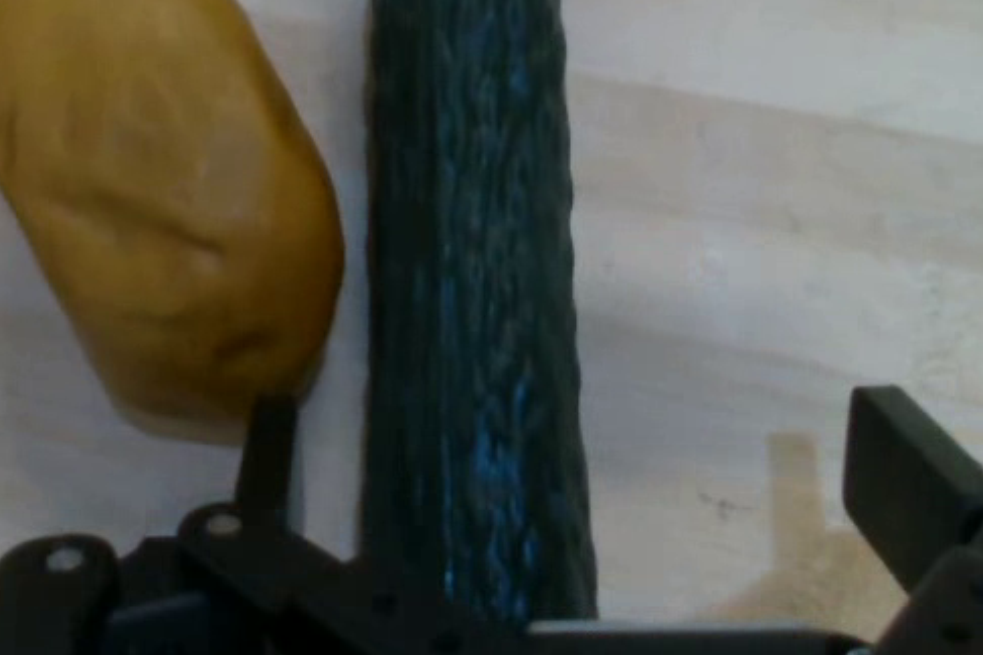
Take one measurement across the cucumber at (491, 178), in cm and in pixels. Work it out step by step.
Actual size ≈ 3.5 cm
Opposite edges: (370, 185), (568, 174)
Size in pixels = √((568 − 370)² + (185 − 174)²) = 198 px
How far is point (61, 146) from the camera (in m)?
0.197
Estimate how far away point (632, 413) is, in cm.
22.3
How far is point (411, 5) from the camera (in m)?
0.212
